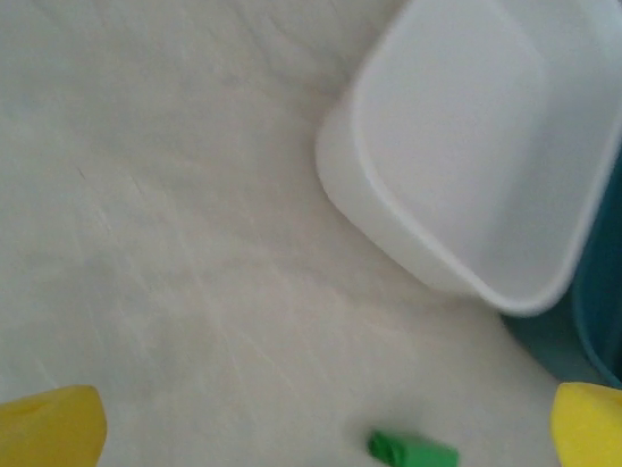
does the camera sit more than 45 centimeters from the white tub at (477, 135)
no
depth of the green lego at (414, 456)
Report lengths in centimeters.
22.8 centimeters
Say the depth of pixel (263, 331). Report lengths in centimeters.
23.3 centimeters
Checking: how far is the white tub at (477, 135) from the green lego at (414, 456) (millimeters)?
218 millimeters
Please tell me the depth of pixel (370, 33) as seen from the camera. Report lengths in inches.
11.2 inches
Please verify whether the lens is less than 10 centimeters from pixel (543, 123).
no
